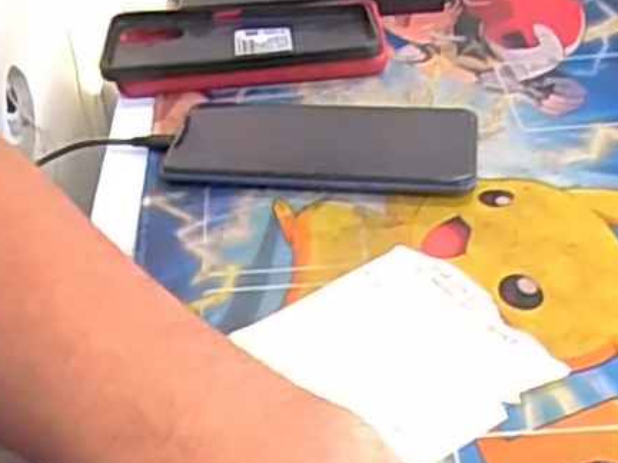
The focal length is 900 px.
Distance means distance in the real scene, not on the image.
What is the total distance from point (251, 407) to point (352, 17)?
1.486 feet

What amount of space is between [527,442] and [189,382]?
0.637 ft

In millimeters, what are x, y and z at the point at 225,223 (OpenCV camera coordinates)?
(-42, -4, 448)

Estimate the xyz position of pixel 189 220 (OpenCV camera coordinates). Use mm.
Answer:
(-61, -5, 453)

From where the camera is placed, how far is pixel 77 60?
1.210 meters

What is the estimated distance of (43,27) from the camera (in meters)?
1.208

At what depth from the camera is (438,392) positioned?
1.170 ft

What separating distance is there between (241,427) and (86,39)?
1083mm

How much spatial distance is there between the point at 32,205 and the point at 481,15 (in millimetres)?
447

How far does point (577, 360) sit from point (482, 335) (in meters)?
0.037

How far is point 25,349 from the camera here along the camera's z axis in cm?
18.9

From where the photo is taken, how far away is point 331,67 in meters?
0.541

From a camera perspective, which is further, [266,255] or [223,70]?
[223,70]

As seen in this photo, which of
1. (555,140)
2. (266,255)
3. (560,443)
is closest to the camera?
(560,443)

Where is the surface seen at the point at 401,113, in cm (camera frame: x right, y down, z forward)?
(4.9, -6.4, 50.3)

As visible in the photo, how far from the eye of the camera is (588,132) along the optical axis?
493 millimetres

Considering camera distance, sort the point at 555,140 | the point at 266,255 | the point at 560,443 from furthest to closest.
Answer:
the point at 555,140
the point at 266,255
the point at 560,443

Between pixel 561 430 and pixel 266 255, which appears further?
pixel 266 255

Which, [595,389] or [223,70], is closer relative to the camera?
[595,389]

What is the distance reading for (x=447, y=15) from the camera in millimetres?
602

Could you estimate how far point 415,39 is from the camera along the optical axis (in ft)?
1.918

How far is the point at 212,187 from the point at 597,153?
0.196 meters

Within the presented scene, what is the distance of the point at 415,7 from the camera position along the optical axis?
23.90 inches
